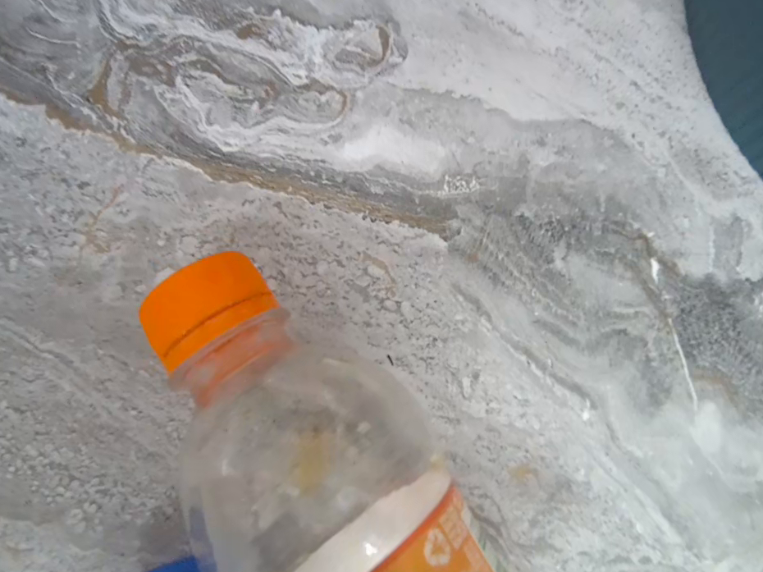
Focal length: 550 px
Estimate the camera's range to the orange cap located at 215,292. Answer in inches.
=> 5
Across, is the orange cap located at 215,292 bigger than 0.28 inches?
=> Yep
